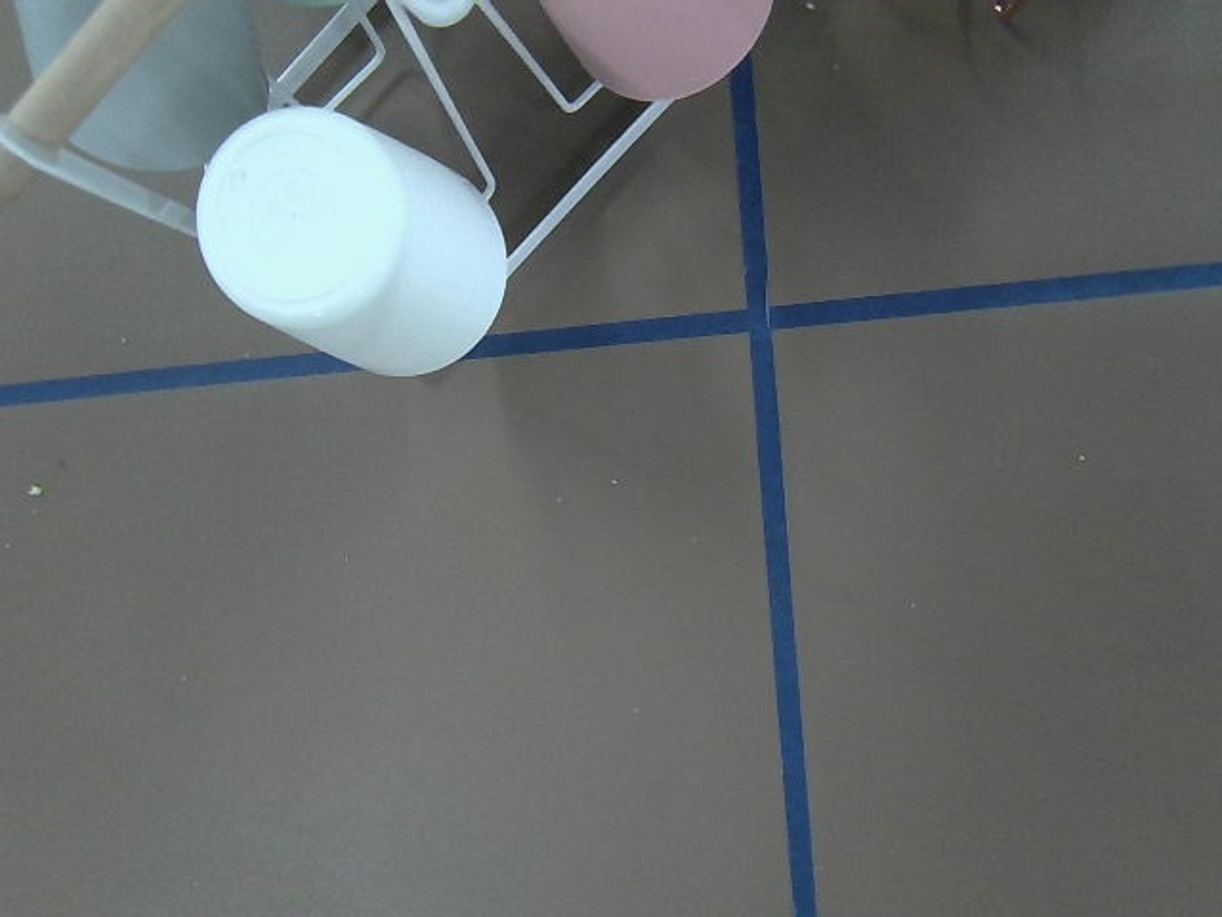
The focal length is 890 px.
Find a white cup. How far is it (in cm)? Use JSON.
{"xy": [340, 237], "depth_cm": 22.9}
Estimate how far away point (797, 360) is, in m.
0.376
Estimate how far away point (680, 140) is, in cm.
37.8
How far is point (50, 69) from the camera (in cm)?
22.4
